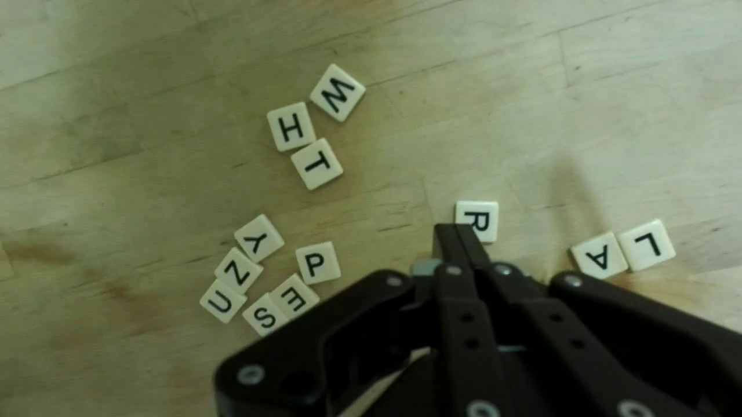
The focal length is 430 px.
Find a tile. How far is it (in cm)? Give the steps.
Pixel: (599, 256)
Endpoints: (579, 266), (620, 249)
Size in the image = √((620 - 579)² + (266 - 249)²) = 44 px
Real size ≈ 1.9 cm
Distance from the camera = focal length · real size / size in the image = 430 · 1.9 / 44 = 18.6 cm
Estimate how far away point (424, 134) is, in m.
0.191
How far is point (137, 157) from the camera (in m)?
0.211
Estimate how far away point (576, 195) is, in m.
0.188
